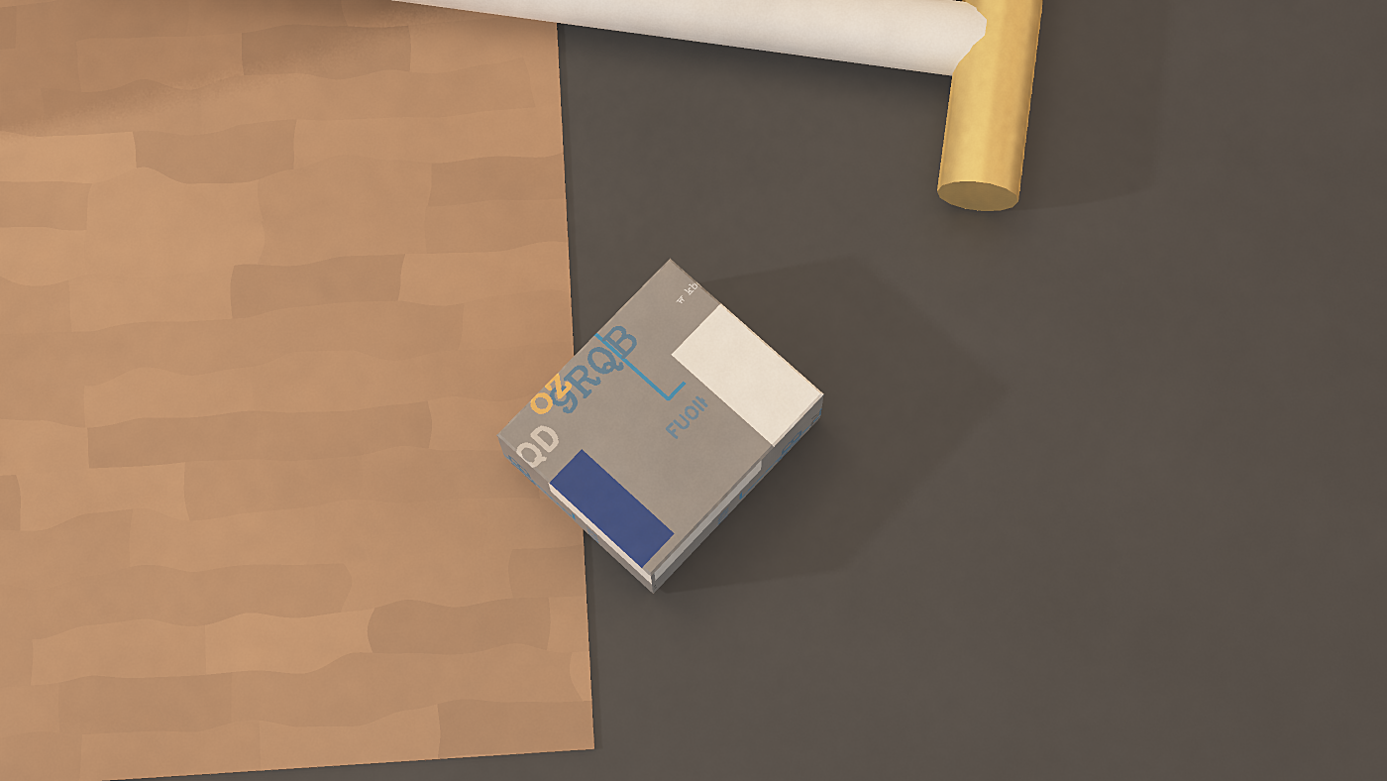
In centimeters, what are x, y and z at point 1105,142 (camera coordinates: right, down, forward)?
(14.0, -8.4, 82.8)

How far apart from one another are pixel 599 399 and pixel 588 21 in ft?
0.45

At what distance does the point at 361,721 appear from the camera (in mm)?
776

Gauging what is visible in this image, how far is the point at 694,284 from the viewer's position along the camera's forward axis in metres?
0.78

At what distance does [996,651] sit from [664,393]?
135 mm

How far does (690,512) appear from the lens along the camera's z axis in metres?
0.76

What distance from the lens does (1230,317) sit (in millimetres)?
810

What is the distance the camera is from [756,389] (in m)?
0.77

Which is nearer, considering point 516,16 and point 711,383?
point 711,383

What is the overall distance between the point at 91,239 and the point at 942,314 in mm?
287

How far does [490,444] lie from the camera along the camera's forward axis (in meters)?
0.80

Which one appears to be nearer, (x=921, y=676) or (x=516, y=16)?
(x=921, y=676)

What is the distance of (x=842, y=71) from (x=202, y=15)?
22.2 centimetres

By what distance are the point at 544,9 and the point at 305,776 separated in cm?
26.6

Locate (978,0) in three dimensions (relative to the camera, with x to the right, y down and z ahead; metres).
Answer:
(0.095, -0.130, 0.815)

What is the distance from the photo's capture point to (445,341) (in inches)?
31.88

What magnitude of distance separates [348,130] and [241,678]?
189 millimetres

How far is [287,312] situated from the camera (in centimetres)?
81.3

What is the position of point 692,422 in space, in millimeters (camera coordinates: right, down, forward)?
(0, 10, 770)

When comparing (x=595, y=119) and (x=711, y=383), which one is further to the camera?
(x=595, y=119)

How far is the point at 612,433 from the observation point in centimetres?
76.9
